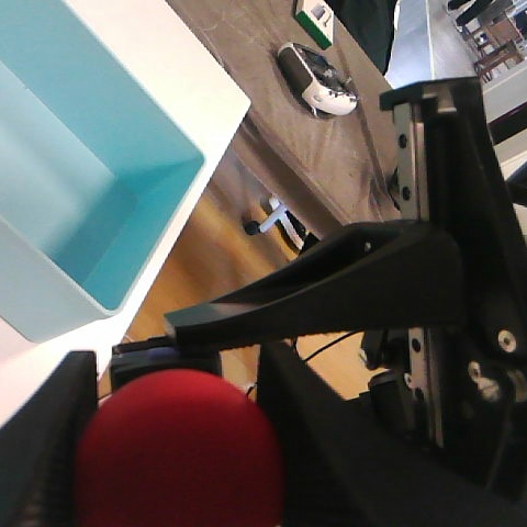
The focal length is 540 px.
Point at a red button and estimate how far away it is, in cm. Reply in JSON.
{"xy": [179, 445], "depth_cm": 9.4}
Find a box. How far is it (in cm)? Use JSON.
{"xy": [7, 276], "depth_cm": 38.4}
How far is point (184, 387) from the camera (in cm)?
10.1
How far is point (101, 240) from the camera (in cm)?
55.0
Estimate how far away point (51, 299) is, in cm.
38.6
